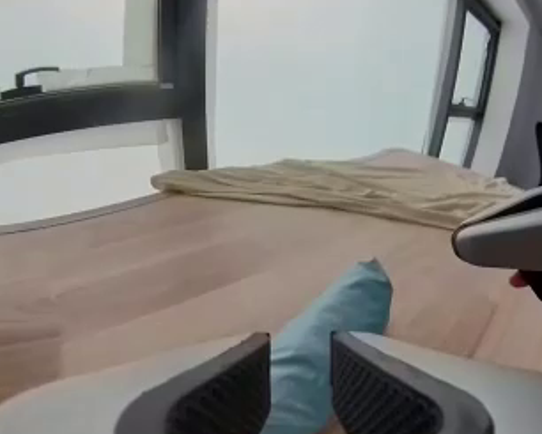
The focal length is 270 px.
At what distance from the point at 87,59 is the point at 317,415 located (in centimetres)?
91.1

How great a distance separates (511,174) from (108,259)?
11.571 ft

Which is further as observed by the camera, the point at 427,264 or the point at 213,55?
the point at 213,55

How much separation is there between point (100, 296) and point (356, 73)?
1.30 m

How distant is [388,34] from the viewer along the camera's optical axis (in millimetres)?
1123

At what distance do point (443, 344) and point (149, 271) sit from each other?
34.7 centimetres

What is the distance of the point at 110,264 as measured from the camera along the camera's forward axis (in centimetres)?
32.6

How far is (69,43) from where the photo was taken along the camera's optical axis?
1.852ft

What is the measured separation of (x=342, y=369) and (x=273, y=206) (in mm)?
406

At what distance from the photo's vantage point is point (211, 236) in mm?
397

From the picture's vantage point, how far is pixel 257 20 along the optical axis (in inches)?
31.45

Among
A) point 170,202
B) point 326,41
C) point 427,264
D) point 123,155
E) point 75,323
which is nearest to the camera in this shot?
point 75,323

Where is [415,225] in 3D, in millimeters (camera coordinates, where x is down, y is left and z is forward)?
(18, -259, 441)

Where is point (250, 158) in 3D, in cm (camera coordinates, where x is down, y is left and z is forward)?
(-23.1, 8.2, 104.2)

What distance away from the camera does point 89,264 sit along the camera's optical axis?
12.70 inches

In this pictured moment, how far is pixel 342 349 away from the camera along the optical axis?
93 millimetres

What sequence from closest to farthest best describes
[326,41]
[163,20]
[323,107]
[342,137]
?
[163,20] < [326,41] < [323,107] < [342,137]

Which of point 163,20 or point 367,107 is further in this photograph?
point 367,107

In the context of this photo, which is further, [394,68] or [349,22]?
[394,68]

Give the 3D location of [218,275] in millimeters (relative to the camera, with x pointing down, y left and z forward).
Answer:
(72, 64, 323)

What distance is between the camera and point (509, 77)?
5.602 feet

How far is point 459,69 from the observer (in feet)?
5.28

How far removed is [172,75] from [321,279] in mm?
691
